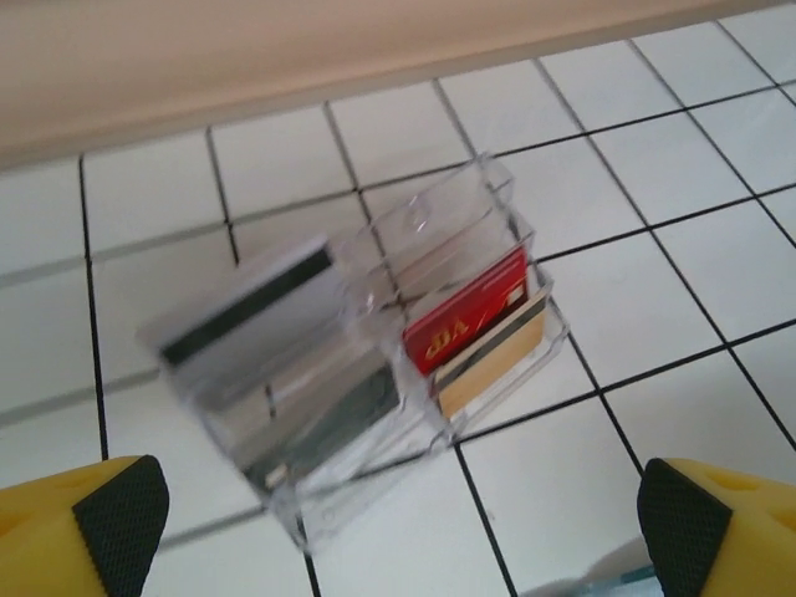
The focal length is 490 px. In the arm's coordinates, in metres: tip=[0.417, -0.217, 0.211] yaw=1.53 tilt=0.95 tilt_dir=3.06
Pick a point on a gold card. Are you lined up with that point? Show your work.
Gold card: pixel (496, 358)
Where the gripper would land, going straight down: (378, 532)
Offset right in the image ≈ 0.069 m
Offset up in the image ≈ 0.095 m
Image right, in the arm's axes = (cos(yaw), sin(yaw)) = (cos(1.53), sin(1.53)) = (0.041, 0.999)
Image up, in the arm's axes = (-sin(yaw), cos(yaw)) = (-0.999, 0.041)
Move = offset right · image right + offset up · image up = 0.069 · (0.041, 0.999) + 0.095 · (-0.999, 0.041) = (-0.092, 0.073) m
Target = tip + move = (0.417, -0.217) + (-0.092, 0.073) = (0.325, -0.144) m
Length of the move = √((-0.092)² + 0.073²) = 0.117 m
Lined up (within 0.02 m)? 0.117 ≥ 0.02, so no
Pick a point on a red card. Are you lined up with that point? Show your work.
Red card: pixel (467, 317)
Where the gripper would land, going straight down: (378, 532)
Offset right in the image ≈ 0.045 m
Offset up in the image ≈ 0.104 m
Image right, in the arm's axes = (cos(yaw), sin(yaw)) = (cos(1.53), sin(1.53)) = (0.041, 0.999)
Image up, in the arm's axes = (-sin(yaw), cos(yaw)) = (-0.999, 0.041)
Move = offset right · image right + offset up · image up = 0.045 · (0.041, 0.999) + 0.104 · (-0.999, 0.041) = (-0.102, 0.049) m
Target = tip + move = (0.417, -0.217) + (-0.102, 0.049) = (0.315, -0.168) m
Length of the move = √((-0.102)² + 0.049²) = 0.113 m
Lined up (within 0.02 m)? 0.113 ≥ 0.02, so no
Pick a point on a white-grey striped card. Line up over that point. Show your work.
White-grey striped card: pixel (243, 317)
Where the gripper would land, going straight down: (378, 532)
Offset right in the image ≈ -0.063 m
Offset up in the image ≈ 0.081 m
Image right, in the arm's axes = (cos(yaw), sin(yaw)) = (cos(1.53), sin(1.53)) = (0.041, 0.999)
Image up, in the arm's axes = (-sin(yaw), cos(yaw)) = (-0.999, 0.041)
Move = offset right · image right + offset up · image up = -0.063 · (0.041, 0.999) + 0.081 · (-0.999, 0.041) = (-0.084, -0.060) m
Target = tip + move = (0.417, -0.217) + (-0.084, -0.060) = (0.333, -0.277) m
Length of the move = √((-0.084)² + (-0.060)²) = 0.103 m
Already lined up (within 0.02 m)? 0.103 ≥ 0.02, so no
